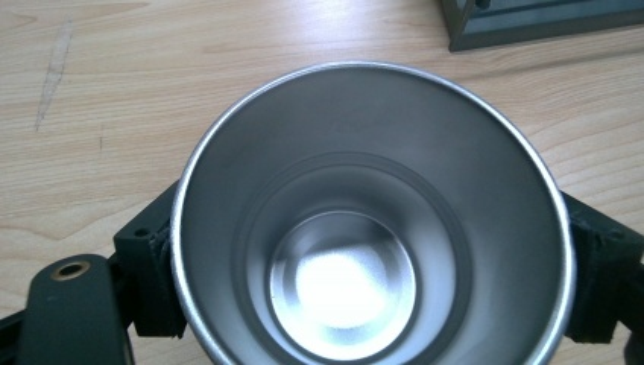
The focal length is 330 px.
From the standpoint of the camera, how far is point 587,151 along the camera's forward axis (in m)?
0.168

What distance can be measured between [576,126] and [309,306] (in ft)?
0.559

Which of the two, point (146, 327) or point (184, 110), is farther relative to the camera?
point (184, 110)

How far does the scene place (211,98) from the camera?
7.33 inches

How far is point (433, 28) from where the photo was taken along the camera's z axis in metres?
0.210

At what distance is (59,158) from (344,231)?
15.5cm

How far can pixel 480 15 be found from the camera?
0.192 metres

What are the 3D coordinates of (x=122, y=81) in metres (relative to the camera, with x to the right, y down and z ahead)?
(-0.118, -0.060, 0.193)

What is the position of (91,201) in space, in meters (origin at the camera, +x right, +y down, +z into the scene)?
(-0.111, 0.009, 0.158)

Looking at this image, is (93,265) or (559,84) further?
(559,84)

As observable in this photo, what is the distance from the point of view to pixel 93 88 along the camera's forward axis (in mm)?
190

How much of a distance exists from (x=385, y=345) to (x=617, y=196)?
141 millimetres

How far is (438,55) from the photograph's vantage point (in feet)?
0.654

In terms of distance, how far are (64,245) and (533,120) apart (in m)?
0.241

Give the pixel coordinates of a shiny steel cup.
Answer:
(372, 228)

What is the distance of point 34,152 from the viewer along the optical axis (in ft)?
0.562

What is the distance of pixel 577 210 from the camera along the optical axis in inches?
2.97

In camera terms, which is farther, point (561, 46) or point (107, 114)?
point (561, 46)
